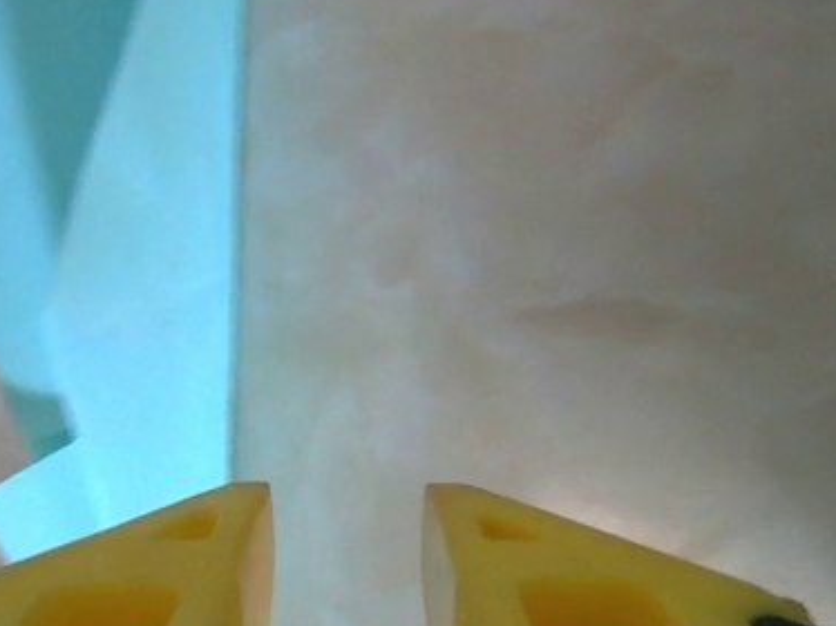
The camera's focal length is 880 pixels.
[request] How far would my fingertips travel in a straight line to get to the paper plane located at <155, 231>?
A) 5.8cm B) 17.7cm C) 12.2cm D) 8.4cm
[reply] D
